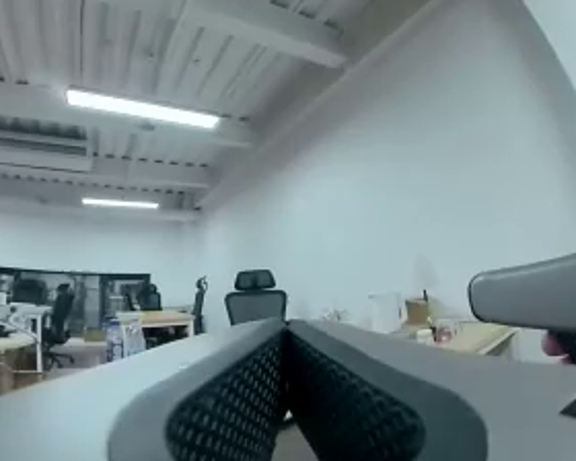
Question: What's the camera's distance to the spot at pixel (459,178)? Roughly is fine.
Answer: approximately 6 feet

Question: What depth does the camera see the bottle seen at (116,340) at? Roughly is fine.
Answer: approximately 4 feet

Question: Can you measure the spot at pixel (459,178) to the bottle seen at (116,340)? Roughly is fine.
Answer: approximately 6 feet

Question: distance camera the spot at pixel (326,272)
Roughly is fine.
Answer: approximately 9 feet

